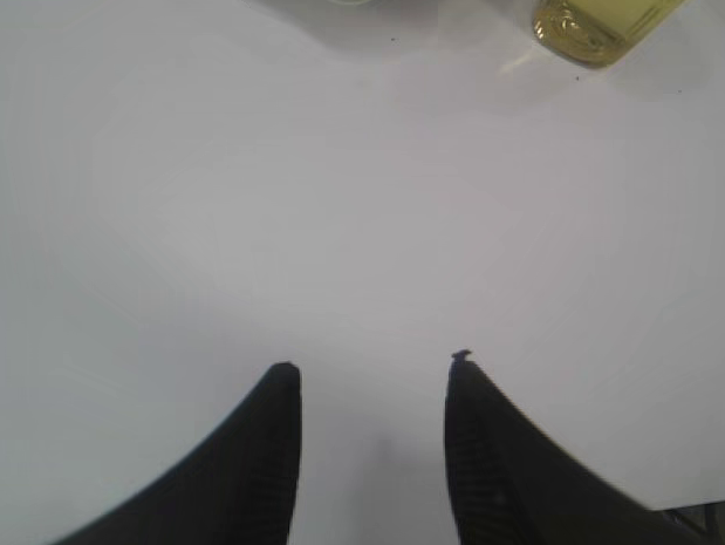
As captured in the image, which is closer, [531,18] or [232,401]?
[232,401]

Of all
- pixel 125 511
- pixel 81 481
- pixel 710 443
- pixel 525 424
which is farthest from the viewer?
pixel 710 443

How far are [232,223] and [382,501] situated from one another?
6.78 inches

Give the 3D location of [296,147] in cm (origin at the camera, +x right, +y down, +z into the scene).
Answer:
(-3.8, -7.2, 33.0)

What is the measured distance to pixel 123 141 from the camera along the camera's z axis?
0.32 meters

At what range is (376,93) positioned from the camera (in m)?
0.34

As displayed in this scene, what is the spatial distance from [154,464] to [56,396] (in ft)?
0.20

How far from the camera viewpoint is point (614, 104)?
0.35 meters

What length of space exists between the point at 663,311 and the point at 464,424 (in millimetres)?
286

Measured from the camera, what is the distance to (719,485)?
0.33 meters

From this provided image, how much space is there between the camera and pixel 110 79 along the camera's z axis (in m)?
0.32

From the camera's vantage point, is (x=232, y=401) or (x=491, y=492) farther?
(x=232, y=401)

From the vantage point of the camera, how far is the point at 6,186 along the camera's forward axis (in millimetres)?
314

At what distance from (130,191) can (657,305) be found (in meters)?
0.31

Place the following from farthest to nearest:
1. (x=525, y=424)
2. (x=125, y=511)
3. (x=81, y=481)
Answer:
(x=81, y=481) → (x=525, y=424) → (x=125, y=511)

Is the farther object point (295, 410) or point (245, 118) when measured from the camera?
point (245, 118)

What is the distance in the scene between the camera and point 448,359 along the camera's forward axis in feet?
1.07

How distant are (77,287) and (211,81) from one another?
13.6 centimetres

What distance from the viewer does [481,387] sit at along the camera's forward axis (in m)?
0.10

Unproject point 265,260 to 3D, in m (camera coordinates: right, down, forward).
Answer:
(-0.054, -0.007, 0.323)

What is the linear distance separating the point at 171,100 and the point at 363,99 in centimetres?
11.0

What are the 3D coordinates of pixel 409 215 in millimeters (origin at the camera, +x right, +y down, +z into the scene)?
(27, -33, 332)

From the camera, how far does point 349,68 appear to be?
0.34m
